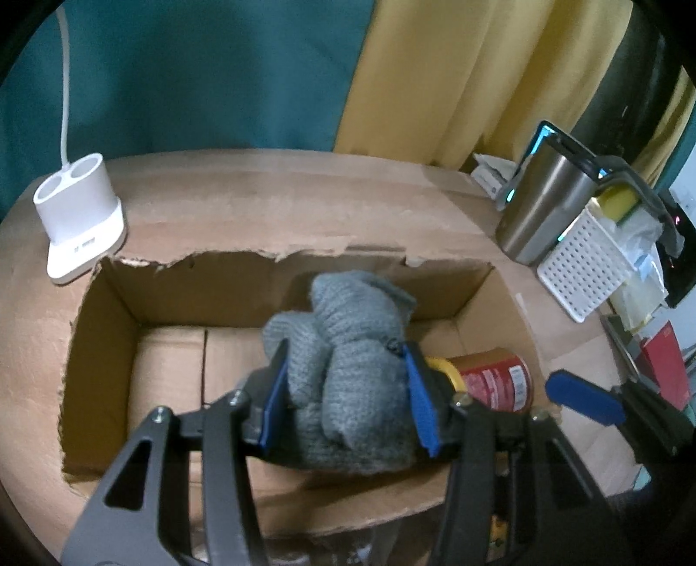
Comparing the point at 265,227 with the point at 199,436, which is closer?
the point at 199,436

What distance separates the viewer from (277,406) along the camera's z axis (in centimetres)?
8.1

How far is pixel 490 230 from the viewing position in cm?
32.3

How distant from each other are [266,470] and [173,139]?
399 mm

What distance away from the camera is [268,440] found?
67 mm

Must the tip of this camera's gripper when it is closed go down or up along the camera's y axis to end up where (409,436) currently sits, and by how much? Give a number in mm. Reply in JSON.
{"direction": "down", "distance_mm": 27}

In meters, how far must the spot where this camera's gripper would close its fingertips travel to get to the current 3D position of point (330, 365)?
0.03

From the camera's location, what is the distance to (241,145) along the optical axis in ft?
1.05

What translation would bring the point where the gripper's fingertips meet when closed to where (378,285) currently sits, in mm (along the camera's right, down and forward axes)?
(17, -33, 9)

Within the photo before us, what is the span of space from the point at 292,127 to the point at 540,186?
320mm

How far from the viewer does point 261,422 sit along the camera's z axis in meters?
0.07

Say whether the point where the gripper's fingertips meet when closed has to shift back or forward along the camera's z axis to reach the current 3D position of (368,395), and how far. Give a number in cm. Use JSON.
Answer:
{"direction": "back", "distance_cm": 4.4}

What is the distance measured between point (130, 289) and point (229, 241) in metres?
0.11

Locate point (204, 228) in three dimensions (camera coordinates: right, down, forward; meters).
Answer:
(-0.133, -0.050, 0.221)

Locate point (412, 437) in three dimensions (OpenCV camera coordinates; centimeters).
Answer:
(2.7, 6.3, 9.3)

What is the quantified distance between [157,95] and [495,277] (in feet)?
1.38

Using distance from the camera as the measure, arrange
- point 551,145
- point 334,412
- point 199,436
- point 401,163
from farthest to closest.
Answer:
point 401,163 → point 551,145 → point 334,412 → point 199,436

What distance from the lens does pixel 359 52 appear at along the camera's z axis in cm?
23.4

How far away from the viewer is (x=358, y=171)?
13.33 inches

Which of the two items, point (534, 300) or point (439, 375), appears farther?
point (534, 300)

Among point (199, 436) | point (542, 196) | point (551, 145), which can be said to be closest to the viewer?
point (199, 436)

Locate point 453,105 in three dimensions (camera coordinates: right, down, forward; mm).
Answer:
(152, -251, 295)

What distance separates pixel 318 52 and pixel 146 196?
26.1 centimetres

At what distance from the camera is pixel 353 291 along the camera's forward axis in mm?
117

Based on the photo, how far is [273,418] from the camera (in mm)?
76

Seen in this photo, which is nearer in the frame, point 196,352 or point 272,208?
point 196,352

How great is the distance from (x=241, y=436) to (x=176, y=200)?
26.7 cm
